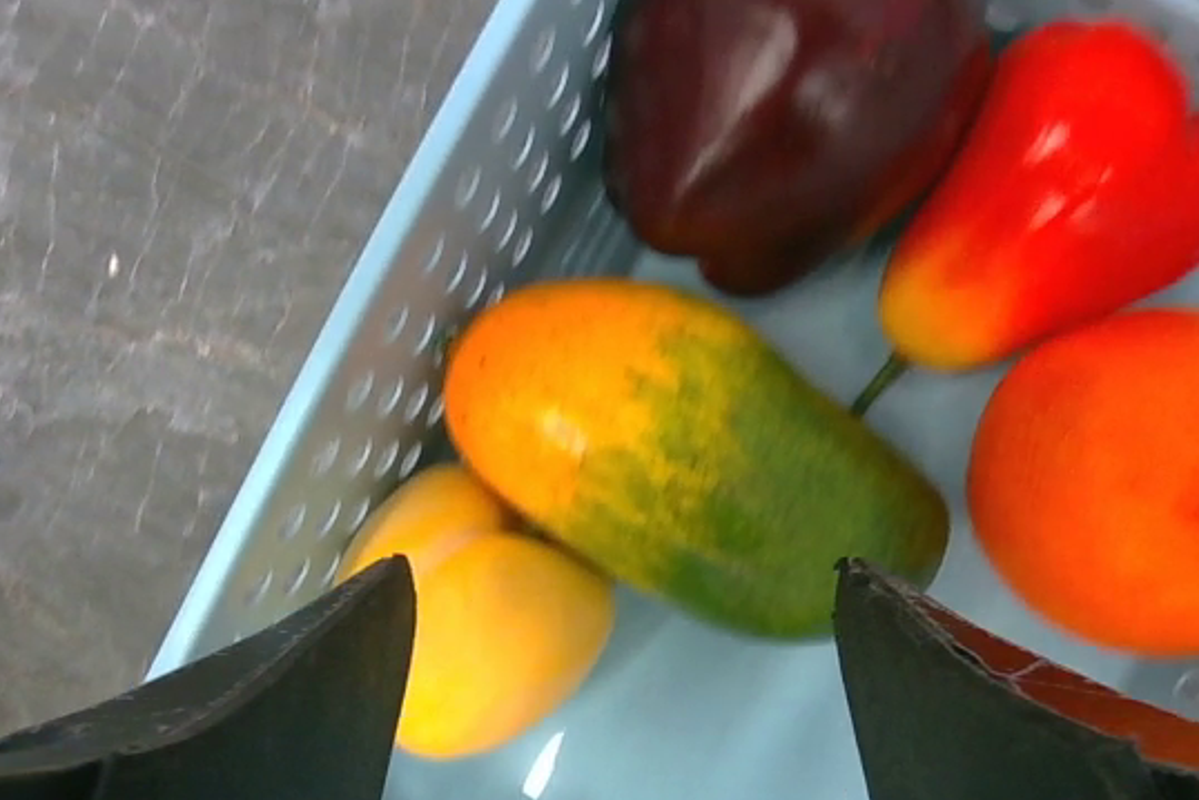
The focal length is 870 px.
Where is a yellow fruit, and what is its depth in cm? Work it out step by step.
Position in the image: (511, 611)
Opposite edges: (496, 745), (523, 538)
Size in pixels = √((523 − 496)² + (745 − 538)²) = 209 px
True size ≈ 4.6 cm
Depth = focal length × true size / size in pixels = 870 × 4.6 / 209 = 19.1 cm
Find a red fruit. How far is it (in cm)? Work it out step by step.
Position in the image: (798, 76)
Opposite edges: (607, 114), (972, 114)
Size in pixels = 972 − 607 = 365 px
True size ≈ 7.6 cm
Depth = focal length × true size / size in pixels = 870 × 7.6 / 365 = 18.1 cm
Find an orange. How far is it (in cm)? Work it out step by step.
Position in the image: (1155, 484)
Opposite edges: (1156, 310), (1156, 654)
Size in pixels = 654 − 310 = 344 px
True size ≈ 7.3 cm
Depth = focal length × true size / size in pixels = 870 × 7.3 / 344 = 18.5 cm
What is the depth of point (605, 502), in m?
0.175
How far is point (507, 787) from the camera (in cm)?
23.8
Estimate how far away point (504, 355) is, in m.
0.178
